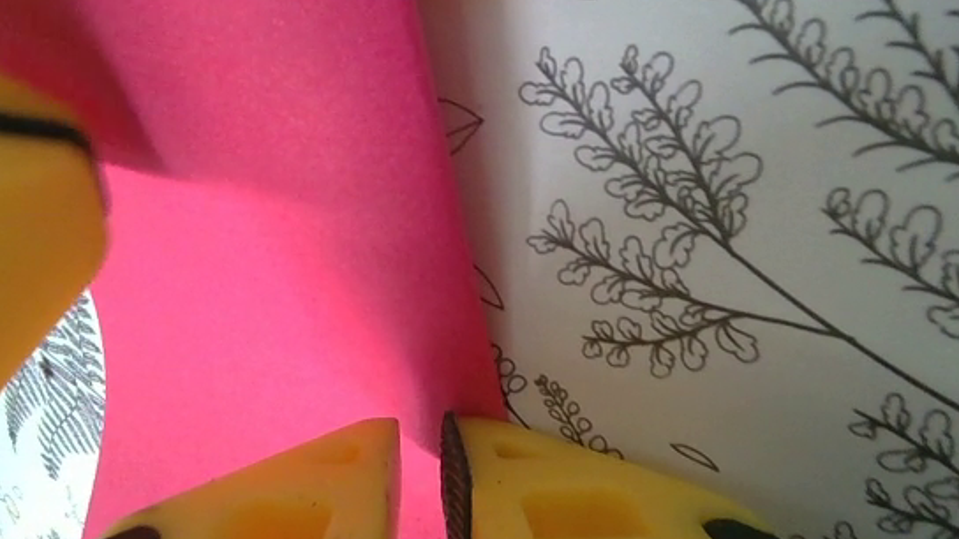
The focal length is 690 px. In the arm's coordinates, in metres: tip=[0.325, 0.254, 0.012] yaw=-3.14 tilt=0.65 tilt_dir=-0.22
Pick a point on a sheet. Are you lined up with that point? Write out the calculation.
Sheet: pixel (205, 64)
Where the gripper would land, going straight down: (433, 443)
Offset right in the image ≈ -0.025 m
Offset up in the image ≈ 0.051 m
Image right, in the arm's axes = (cos(yaw), sin(yaw)) = (cos(-3.14), sin(-3.14)) = (-1.000, -0.002)
Image up, in the arm's axes = (-sin(yaw), cos(yaw)) = (0.002, -1.000)
Move = offset right × image right + offset up × image up = -0.025 × (-1.000, -0.002) + 0.051 × (0.002, -1.000) = (0.025, -0.051) m
Goal = tip + move = (0.325, 0.254) + (0.025, -0.051) = (0.350, 0.203) m
Distance to move = √(0.025² + (-0.051)²) = 0.057 m
Lined up (within 0.02 m)? 0.057 ≥ 0.02, so no
